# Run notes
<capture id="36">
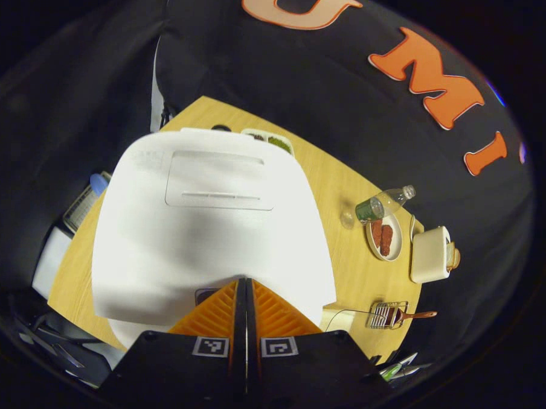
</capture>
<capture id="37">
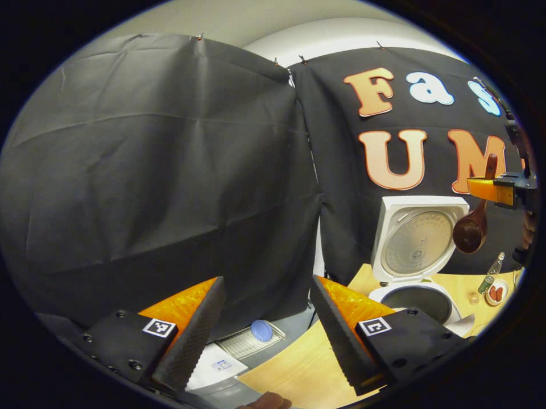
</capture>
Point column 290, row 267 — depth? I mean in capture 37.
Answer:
0.942 metres.
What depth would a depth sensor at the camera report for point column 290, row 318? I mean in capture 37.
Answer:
1.265 metres.
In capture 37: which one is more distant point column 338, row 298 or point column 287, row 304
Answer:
Point column 287, row 304.
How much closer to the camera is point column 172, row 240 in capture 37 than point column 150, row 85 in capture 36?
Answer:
0.169 metres.
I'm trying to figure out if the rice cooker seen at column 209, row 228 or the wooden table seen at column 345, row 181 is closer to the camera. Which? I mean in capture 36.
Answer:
The rice cooker.
